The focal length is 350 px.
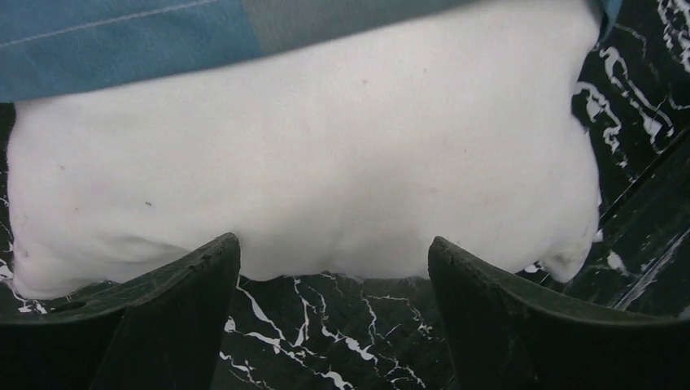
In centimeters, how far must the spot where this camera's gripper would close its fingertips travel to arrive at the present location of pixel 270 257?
3.3

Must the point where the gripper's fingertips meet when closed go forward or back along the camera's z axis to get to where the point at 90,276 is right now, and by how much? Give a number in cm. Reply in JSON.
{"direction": "forward", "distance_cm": 2.2}

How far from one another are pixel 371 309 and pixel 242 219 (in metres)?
0.20

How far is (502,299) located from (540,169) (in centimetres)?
11.1

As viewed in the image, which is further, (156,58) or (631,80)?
(631,80)

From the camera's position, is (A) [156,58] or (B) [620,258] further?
(B) [620,258]

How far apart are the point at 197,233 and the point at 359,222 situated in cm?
7.0

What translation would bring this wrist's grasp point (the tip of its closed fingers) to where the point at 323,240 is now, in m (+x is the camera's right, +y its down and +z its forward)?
(-0.005, 0.002, 0.013)

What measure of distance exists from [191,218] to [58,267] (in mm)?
78

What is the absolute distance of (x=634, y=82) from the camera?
0.33m

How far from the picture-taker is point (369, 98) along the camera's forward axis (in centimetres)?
14.3

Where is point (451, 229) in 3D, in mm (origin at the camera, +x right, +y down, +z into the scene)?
(54, 15, 167)

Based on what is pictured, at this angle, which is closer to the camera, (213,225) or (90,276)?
(213,225)

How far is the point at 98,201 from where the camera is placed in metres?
0.15

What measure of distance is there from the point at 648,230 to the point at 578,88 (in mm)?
152

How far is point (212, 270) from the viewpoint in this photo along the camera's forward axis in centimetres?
11.7

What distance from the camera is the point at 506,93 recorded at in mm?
155

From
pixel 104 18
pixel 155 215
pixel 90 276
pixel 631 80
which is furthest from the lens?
pixel 631 80

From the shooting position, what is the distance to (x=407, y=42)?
0.466 feet

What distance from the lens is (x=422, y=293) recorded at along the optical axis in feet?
1.02

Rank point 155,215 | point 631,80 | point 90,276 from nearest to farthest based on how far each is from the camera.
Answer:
1. point 155,215
2. point 90,276
3. point 631,80

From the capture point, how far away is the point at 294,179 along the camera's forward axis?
146 millimetres

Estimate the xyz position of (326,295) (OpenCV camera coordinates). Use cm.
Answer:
(-1.0, 8.4, 30.4)

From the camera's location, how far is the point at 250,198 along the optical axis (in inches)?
5.76

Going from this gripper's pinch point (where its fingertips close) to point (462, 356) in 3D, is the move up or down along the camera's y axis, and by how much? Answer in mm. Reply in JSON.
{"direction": "down", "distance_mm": 32}

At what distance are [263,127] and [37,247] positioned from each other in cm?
12.1

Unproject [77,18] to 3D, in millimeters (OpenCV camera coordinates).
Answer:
(-94, -65, 125)
